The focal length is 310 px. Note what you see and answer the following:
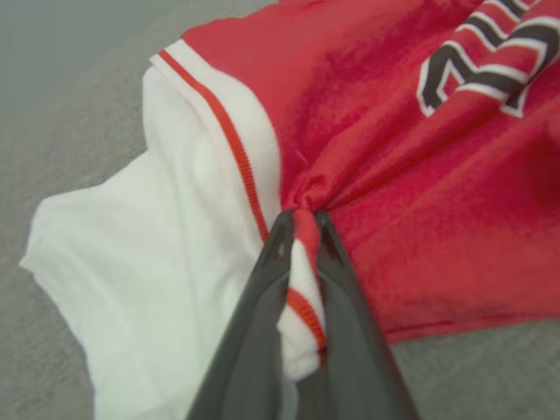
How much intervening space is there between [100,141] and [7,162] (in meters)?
0.068

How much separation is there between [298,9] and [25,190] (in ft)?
0.532

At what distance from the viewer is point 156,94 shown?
0.433 feet

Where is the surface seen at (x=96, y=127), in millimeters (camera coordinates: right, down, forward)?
(-97, -44, 165)

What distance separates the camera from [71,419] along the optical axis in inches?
3.91

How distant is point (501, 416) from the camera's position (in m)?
0.071

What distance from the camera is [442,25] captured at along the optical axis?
12.5cm

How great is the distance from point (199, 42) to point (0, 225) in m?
0.130

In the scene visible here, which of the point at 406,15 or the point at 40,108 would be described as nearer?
the point at 406,15

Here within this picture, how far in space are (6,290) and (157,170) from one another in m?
0.083

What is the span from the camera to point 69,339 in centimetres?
11.2

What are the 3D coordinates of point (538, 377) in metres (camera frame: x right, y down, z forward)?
(0.063, 0.041, 0.071)

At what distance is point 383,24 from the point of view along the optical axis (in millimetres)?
120

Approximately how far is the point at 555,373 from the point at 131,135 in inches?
6.99

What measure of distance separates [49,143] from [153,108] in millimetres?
85

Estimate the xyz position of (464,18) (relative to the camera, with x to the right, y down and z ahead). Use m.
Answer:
(0.079, -0.082, 0.125)

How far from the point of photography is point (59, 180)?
0.153m

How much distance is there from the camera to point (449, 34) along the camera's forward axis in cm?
12.3

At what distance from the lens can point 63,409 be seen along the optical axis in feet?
0.332
